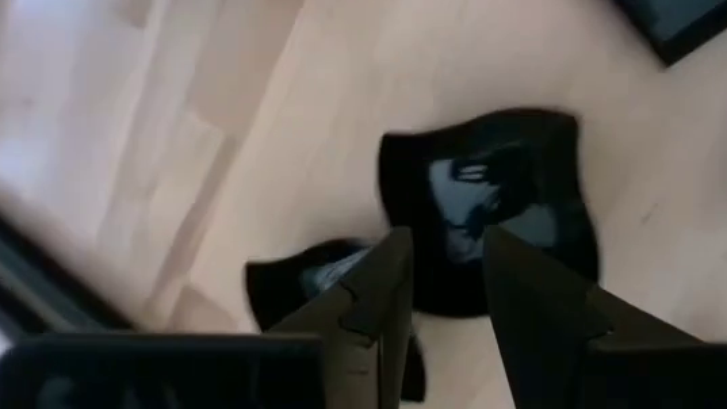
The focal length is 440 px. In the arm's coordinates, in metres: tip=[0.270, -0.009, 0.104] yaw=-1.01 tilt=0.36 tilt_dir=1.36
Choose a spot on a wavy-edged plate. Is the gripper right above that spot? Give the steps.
Wavy-edged plate: pixel (505, 186)
Spot straight below the gripper: (471, 191)
Offset right in the image ≈ 0.015 m
Offset up in the image ≈ 0.003 m
Image right, in the arm's axes = (cos(yaw), sin(yaw)) = (cos(-1.01), sin(-1.01)) = (0.532, -0.847)
Image up, in the arm's axes = (-sin(yaw), cos(yaw)) = (0.847, 0.532)
Move = offset right × image right + offset up × image up = 0.015 × (0.532, -0.847) + 0.003 × (0.847, 0.532) = (0.011, -0.011) m
Goal = tip + move = (0.270, -0.009) + (0.011, -0.011) = (0.281, -0.020) m
Length of the move = √(0.011² + (-0.011)²) = 0.016 m
Lined up (within 0.02 m)? 0.016 < 0.02, so yes
